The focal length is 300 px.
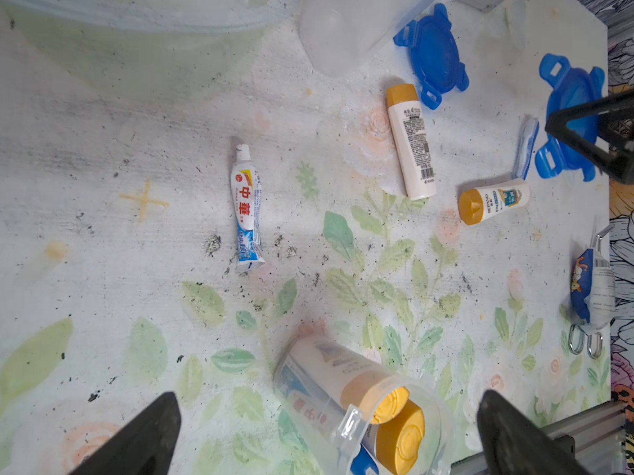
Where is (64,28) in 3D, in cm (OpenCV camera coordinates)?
(-17.9, -13.9, 22.6)

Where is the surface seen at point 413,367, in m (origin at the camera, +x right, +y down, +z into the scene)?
(0.114, 0.143, 0.348)

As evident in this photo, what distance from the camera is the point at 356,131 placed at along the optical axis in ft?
1.072

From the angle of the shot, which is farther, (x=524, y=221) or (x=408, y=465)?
(x=524, y=221)

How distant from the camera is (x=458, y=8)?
40.5 cm

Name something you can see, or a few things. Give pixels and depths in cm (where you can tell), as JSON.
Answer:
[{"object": "white-blue tube", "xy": [246, 206], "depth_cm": 25.8}, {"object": "clear cup", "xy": [433, 427]}]

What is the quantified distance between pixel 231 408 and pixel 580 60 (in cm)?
78.4

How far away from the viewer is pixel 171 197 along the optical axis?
0.820ft

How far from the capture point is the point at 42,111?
21.9 cm

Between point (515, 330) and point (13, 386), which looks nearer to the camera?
point (13, 386)

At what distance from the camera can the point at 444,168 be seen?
0.382 meters

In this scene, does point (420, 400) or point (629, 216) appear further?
point (629, 216)

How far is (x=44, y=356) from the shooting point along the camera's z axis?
21.4cm

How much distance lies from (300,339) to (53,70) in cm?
26.8

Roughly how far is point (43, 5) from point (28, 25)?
0.058 feet

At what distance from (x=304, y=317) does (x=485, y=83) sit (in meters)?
0.399

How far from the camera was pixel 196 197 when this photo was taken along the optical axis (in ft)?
0.844

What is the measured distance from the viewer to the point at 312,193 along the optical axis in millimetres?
302
